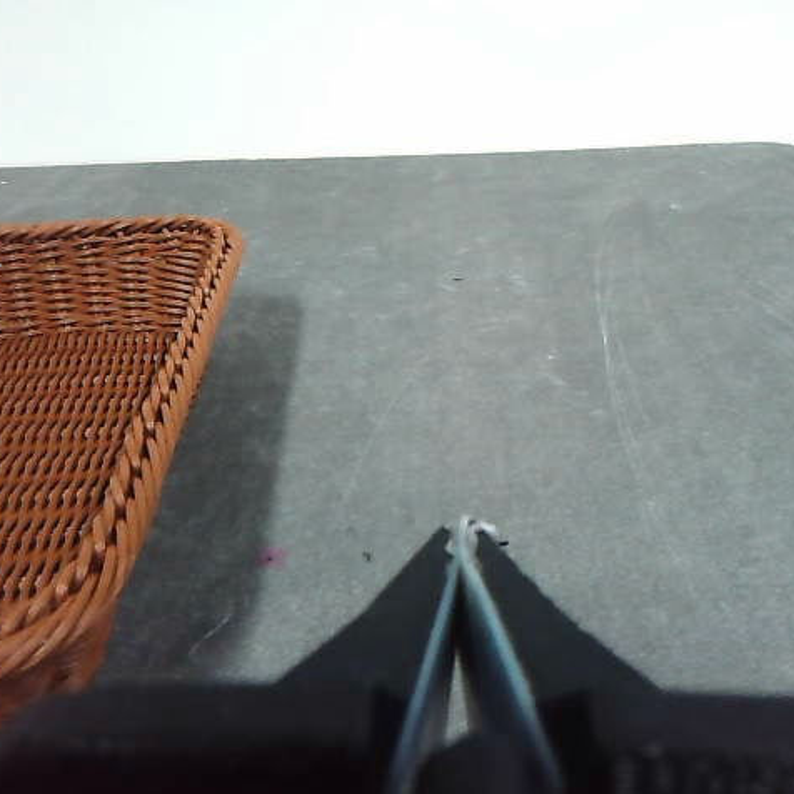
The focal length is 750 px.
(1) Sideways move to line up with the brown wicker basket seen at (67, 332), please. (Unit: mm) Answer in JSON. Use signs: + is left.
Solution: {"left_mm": 215}
